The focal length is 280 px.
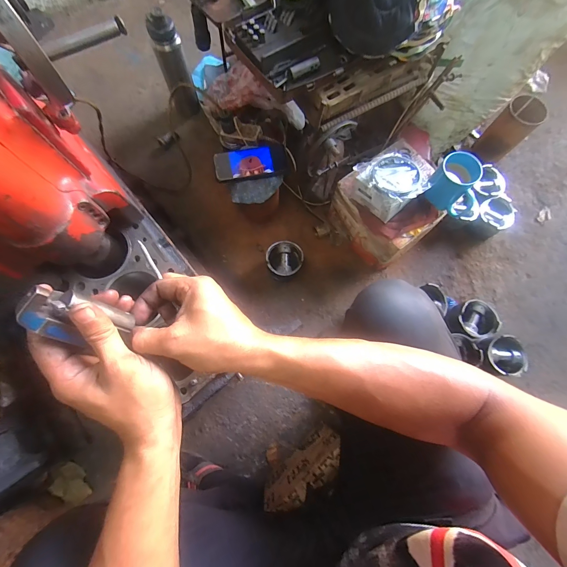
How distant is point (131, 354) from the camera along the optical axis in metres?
0.228

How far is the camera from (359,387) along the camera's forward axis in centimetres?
25.9

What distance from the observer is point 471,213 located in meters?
0.788

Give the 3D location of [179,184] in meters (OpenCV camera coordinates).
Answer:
(-0.318, -0.300, 0.861)

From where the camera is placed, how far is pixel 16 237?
32.3cm

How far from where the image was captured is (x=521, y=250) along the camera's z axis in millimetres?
831

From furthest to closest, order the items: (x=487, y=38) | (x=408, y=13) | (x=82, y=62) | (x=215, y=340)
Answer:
(x=82, y=62), (x=487, y=38), (x=408, y=13), (x=215, y=340)

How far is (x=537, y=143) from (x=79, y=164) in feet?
4.153

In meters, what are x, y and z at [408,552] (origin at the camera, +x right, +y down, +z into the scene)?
(0.130, 0.279, 0.293)

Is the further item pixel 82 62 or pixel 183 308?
pixel 82 62

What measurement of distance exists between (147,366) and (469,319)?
0.749 meters

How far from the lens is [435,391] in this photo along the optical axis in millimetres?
255

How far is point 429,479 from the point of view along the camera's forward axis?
35.3cm

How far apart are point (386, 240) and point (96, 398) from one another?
2.003ft

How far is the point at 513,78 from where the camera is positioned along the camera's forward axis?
0.745m

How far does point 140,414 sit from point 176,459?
0.063 meters

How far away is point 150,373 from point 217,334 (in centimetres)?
6.1

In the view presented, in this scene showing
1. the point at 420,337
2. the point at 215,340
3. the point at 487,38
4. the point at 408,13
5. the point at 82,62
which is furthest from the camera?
the point at 82,62

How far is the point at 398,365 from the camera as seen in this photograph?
10.43 inches

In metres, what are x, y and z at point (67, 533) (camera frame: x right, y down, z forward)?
(-0.219, 0.254, 0.287)

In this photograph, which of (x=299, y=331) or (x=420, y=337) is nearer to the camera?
(x=420, y=337)

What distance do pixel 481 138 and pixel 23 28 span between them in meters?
1.102

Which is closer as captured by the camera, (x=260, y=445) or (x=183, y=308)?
(x=183, y=308)
